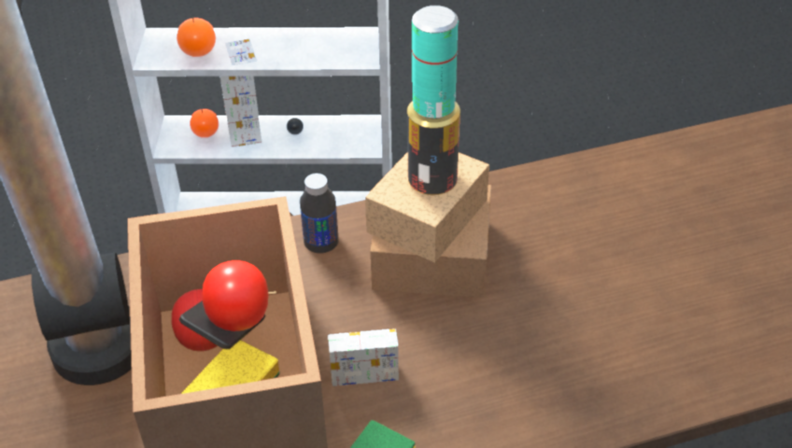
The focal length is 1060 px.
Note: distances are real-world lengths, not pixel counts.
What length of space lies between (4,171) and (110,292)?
242mm

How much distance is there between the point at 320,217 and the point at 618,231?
43.5 cm

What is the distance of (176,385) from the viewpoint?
1.35 metres

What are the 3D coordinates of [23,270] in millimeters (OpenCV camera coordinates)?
(-876, 109, 2500)

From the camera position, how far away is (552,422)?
130.8 cm

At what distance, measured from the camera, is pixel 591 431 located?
129.8 cm

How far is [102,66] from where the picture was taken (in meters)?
3.08

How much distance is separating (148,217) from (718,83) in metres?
2.08

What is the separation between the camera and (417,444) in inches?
50.70

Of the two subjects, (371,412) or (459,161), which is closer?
(371,412)

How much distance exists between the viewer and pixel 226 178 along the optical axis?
8.927 feet

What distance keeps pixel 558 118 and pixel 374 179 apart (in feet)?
1.80

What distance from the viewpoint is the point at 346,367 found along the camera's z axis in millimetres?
1327

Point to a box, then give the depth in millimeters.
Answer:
(425,213), 1368 millimeters

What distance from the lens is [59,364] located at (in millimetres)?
1342

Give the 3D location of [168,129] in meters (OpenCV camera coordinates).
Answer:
(-0.526, -0.219, 2.456)

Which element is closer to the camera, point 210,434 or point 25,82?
point 25,82

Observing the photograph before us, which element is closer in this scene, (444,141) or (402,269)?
(444,141)
